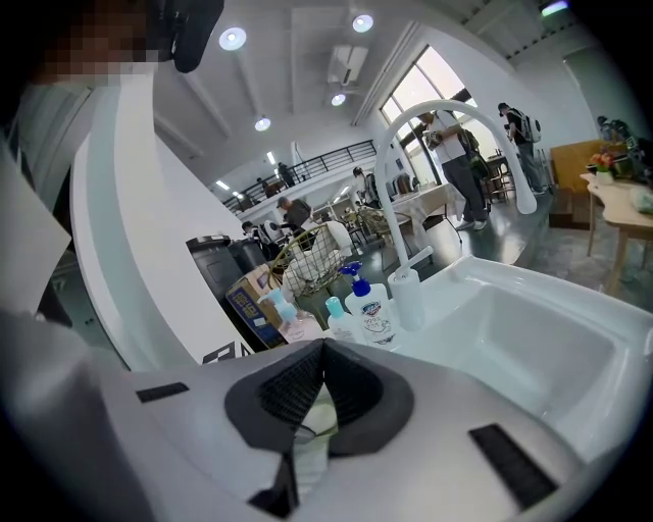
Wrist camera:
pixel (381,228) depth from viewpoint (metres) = 1.4
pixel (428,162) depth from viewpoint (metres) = 3.8
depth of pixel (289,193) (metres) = 5.2
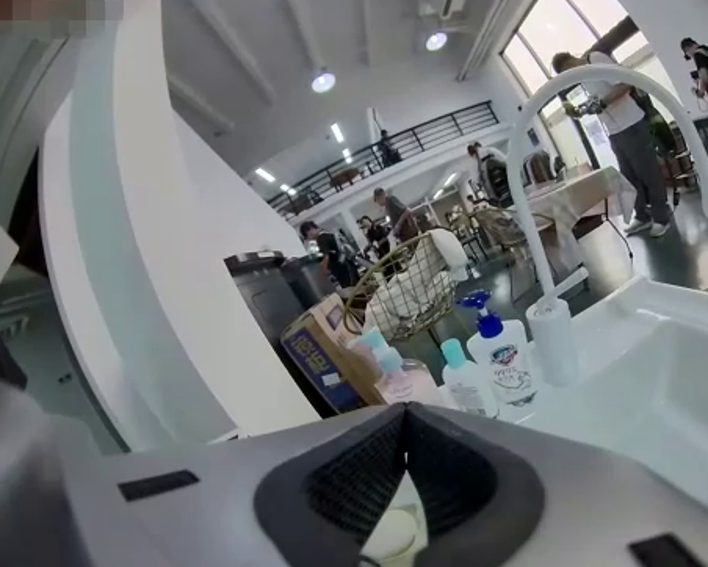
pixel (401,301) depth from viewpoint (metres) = 0.8
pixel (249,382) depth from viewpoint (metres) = 0.5
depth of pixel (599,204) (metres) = 1.0
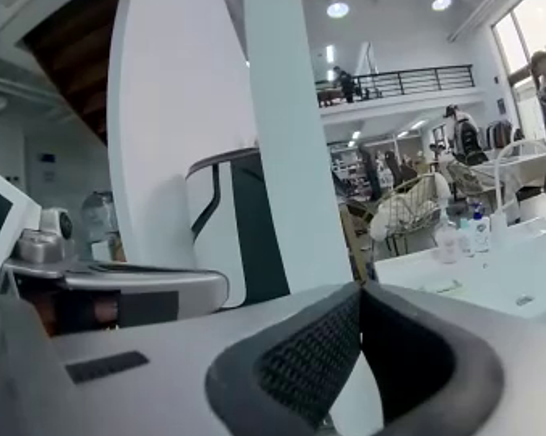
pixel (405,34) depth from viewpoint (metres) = 4.3
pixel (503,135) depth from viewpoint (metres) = 3.6
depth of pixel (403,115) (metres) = 5.1
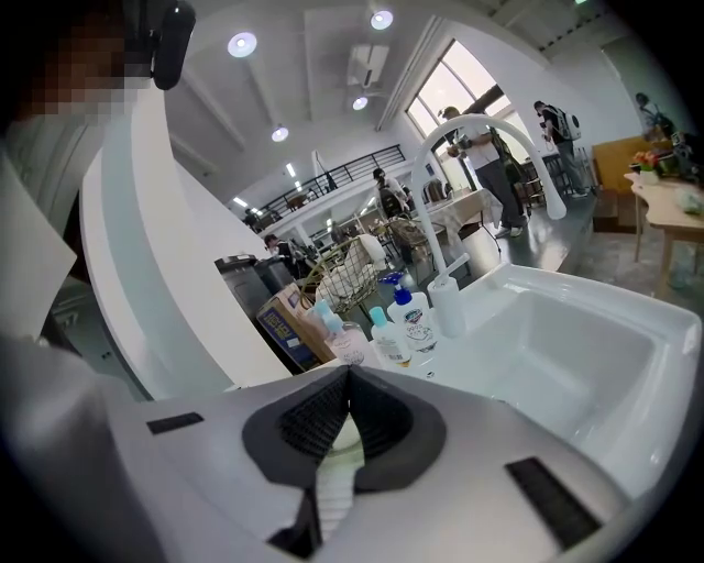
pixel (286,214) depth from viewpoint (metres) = 5.1
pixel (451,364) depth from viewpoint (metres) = 0.3
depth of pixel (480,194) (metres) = 1.2
